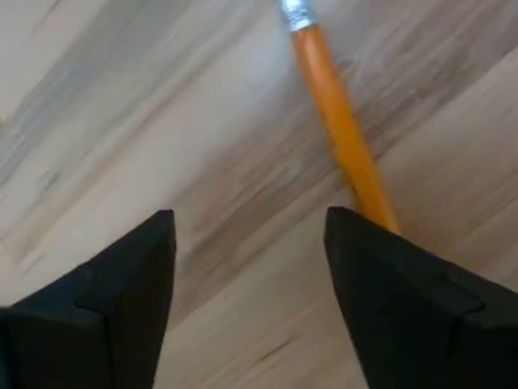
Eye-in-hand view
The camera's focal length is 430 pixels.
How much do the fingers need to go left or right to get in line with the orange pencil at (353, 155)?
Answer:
24 millimetres to the right, approximately.
